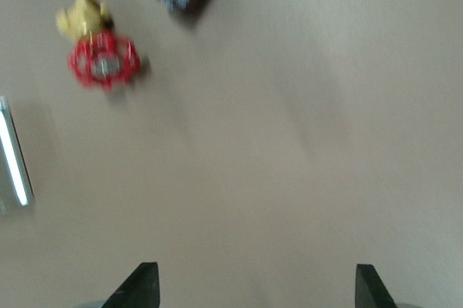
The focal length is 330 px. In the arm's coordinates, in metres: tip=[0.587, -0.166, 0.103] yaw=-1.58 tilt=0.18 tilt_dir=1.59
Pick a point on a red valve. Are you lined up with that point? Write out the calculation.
Red valve: at (103, 63)
Spot straight below the gripper: (289, 218)
Gap right in the image ≈ -0.133 m
Gap up in the image ≈ 0.126 m
Image right, in the arm's axes = (cos(yaw), sin(yaw)) = (cos(-1.58), sin(-1.58)) = (-0.009, -1.000)
Image up, in the arm's axes = (-sin(yaw), cos(yaw)) = (1.000, -0.009)
Move = gap right × image right + gap up × image up = -0.133 × (-0.009, -1.000) + 0.126 × (1.000, -0.009) = (0.127, 0.132) m
Target = tip + move = (0.587, -0.166) + (0.127, 0.132) = (0.714, -0.034) m
Distance to move = √(0.127² + 0.132²) = 0.183 m
Lined up (within 0.02 m)? 0.183 ≥ 0.02, so no
